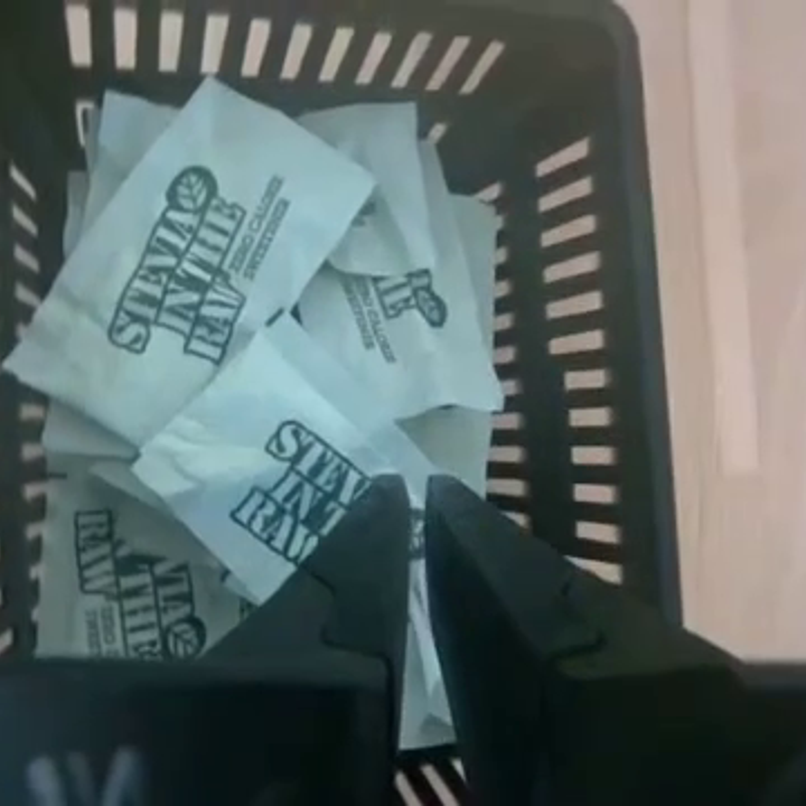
The lateral move that lines the hand up with the packet at (209, 242) is 3.1 cm left.
From the end effector fingertips to the bin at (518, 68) it is 8.4 cm.
In my own camera frame, to point at the packet at (209, 242) I have to go up.
The packet at (209, 242) lies ahead of the gripper tips, along the gripper axis, by 2.1 cm.
